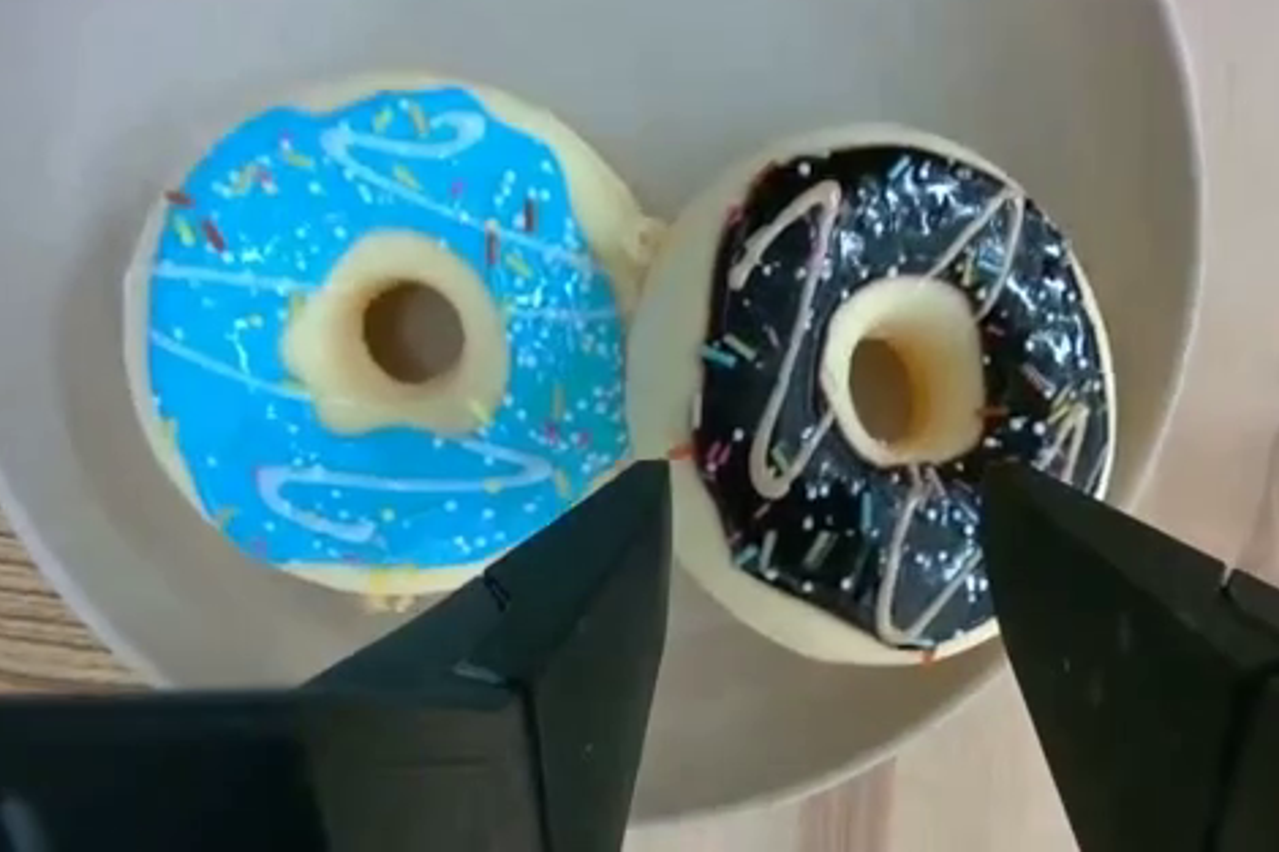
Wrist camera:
[request] If you pull the blue donut at x=395, y=496 toward the centre of the photo, on which side of it are you, right or left?
[reply] Right
[request] Going by the picture, should the blue donut at x=395, y=496 be shifted left or right to make it less off-centre?
[reply] Right
